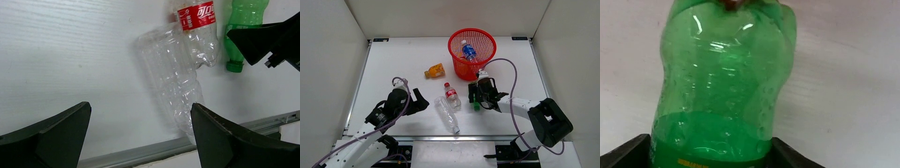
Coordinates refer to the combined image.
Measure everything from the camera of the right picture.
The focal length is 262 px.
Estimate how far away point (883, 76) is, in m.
0.153
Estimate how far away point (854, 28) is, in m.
0.153
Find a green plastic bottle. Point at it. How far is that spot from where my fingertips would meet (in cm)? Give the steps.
Where the fingertips would meet: at (708, 144), depth: about 14.9 cm
Green plastic bottle: at (723, 105), depth: about 10.8 cm
Ahead = object depth - fingertip depth = 10.8 - 14.9 = -4.1 cm
Right of the fingertips: about 0.8 cm
Down from the fingertips: about -2.1 cm
Distance = sqrt(ahead^2 + right^2 + down^2) = sqrt((-4.1)^2 + 0.8^2 + (-2.1)^2) = 4.7 cm
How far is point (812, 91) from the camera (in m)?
0.159
